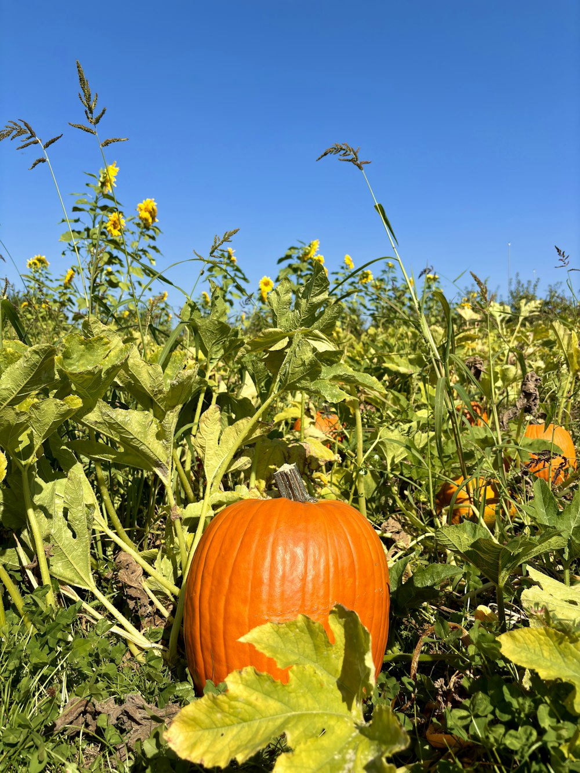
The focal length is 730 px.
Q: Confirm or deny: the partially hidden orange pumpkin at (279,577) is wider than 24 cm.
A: yes
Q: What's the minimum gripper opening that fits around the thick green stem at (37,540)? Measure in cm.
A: 1.5 cm
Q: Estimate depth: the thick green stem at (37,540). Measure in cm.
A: 116.9 cm
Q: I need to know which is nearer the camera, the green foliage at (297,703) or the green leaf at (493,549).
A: the green foliage
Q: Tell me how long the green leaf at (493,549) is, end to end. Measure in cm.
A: 18.0 cm
